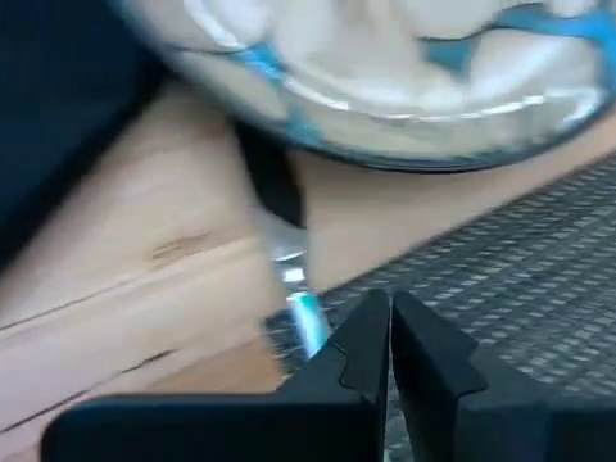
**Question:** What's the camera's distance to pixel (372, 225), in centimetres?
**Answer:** 14.7

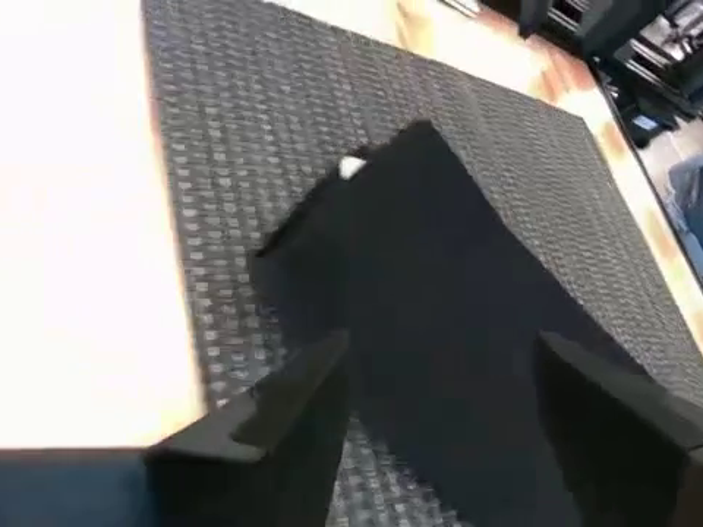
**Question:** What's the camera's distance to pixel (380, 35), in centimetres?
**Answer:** 27.6

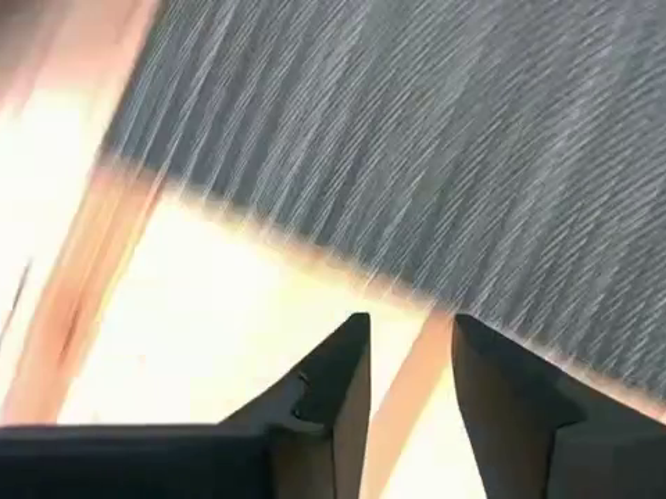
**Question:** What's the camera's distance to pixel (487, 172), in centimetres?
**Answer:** 14.1

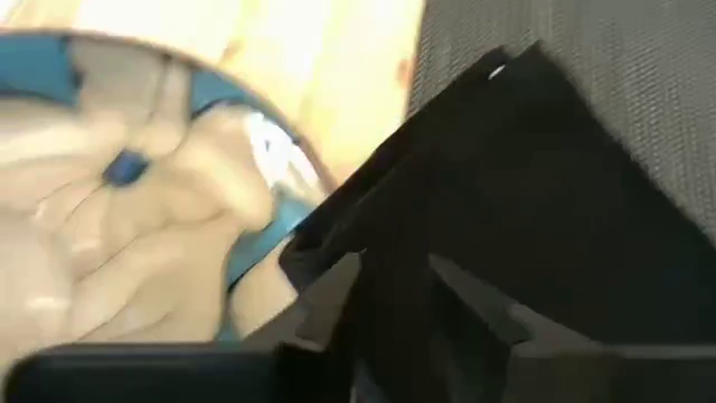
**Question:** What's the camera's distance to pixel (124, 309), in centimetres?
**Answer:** 14.0

